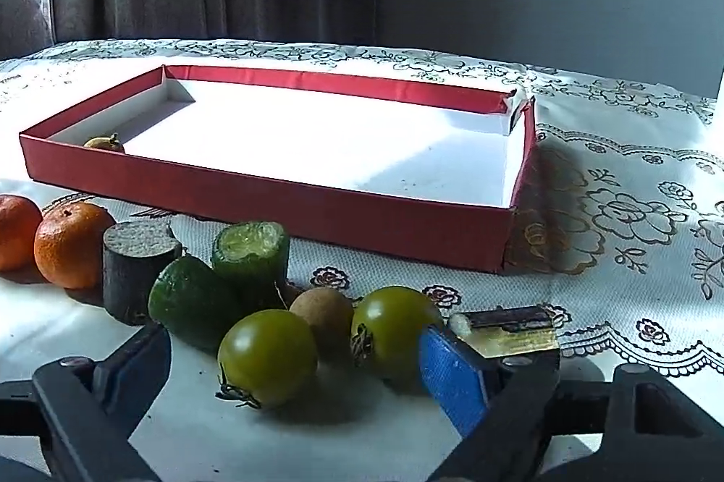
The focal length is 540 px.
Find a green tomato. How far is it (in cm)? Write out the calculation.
Pixel: (266, 356)
Edge pixels: (218, 357), (317, 360)
Apparent size = √((317 − 218)² + (360 − 357)²) = 99 px
Physical size ≈ 3.3 cm
Depth = focal length × physical size / apparent size = 540 × 3.3 / 99 = 18.0 cm
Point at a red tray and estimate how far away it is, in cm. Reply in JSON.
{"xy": [410, 170], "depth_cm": 34.6}
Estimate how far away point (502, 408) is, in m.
0.074
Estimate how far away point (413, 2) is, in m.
1.273
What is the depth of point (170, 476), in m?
0.155
